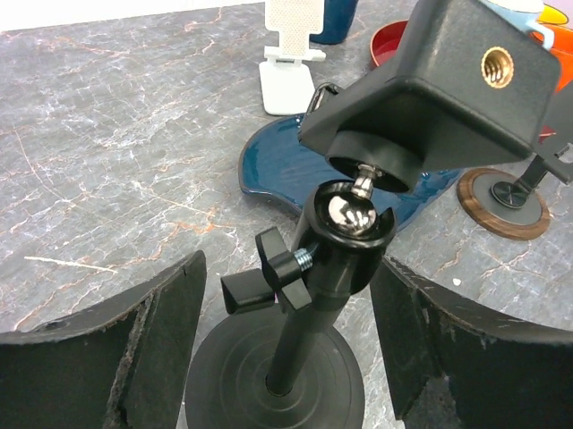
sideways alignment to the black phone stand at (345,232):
right: 1.6 cm
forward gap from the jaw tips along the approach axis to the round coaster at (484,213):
13.8 cm
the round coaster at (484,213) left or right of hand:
right
